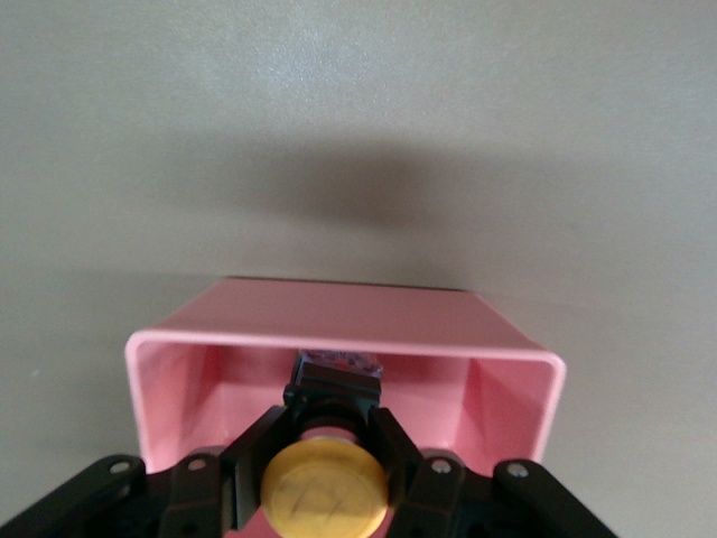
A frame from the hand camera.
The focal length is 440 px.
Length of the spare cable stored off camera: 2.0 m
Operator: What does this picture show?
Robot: A wrist-camera view of a black gripper with its tip inside a pink plastic bin on a plain grey surface.
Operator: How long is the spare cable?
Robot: 2.0 m
Operator: How far off is the pink bin at <504, 392> from whoever took this picture? Round it. Don't use digits.
Robot: Nineteen centimetres.
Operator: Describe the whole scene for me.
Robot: A black gripper reaches into an open pink bin with sloped sides, which sits against a plain grey surface. A round yellow piece is at the bottom centre between the gripper's arms, and something clear and shiny shows at the gripper's tip. There's a soft dark shadow on the grey surface above the bin.
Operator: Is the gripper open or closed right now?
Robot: Closed, or nearly so
Operator: Verify: the surface at <351, 129> has smaller depth from the camera than the point at <325, 490>.
Robot: No.
